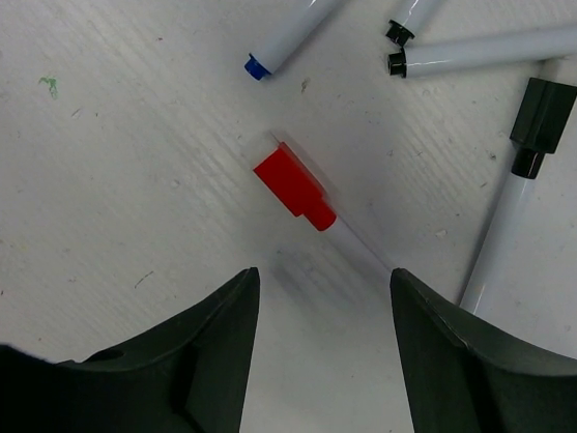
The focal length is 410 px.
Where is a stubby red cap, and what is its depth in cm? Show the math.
Location: (283, 173)
Edge pixels: (268, 156), (331, 224)
Span in the image = sqrt((331 - 268)^2 + (224 - 156)^2) = 93 px
Actual span: about 3.4 cm
Distance = focal length * actual span / span in the image = 410 * 3.4 / 93 = 15.0 cm
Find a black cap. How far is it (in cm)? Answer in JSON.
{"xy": [398, 33], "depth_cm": 12.8}
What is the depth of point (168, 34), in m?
0.134
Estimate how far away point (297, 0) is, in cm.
13.0
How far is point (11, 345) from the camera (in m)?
0.035
